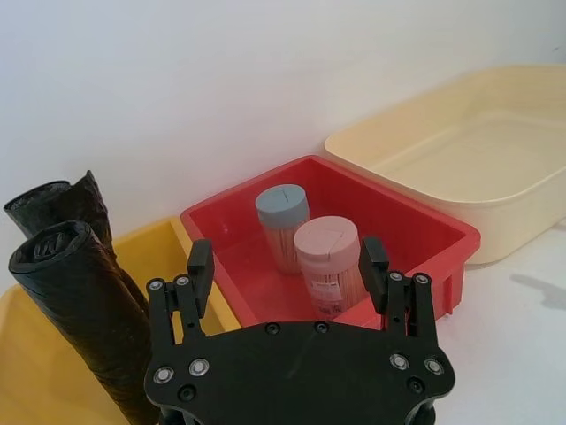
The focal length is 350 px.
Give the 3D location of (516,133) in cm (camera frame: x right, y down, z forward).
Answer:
(33.4, -11.9, 49.5)

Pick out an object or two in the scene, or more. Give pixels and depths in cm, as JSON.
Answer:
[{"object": "yellow bin", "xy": [35, 390], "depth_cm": 29.5}, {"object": "garbage bag", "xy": [83, 319], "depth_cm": 18.9}]

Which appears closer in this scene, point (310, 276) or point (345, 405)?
point (345, 405)

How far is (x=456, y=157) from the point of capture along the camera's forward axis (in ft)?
1.57

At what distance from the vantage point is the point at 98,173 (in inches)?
14.05

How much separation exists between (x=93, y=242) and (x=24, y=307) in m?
0.22

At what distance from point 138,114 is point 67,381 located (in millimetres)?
260

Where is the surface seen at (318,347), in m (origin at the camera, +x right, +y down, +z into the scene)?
(0.011, 0.039, 0.104)

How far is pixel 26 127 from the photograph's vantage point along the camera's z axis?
31.7 cm

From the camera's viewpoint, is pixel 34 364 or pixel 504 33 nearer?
pixel 34 364

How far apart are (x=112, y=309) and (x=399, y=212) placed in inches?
9.30

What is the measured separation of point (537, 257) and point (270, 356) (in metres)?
0.31

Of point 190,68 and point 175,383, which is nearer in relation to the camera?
point 175,383

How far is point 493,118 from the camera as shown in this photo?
0.55 metres

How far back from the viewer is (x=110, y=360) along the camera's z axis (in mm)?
208

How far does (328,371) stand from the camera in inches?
3.84

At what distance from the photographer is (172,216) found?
0.41 meters

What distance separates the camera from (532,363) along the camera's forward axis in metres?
0.23
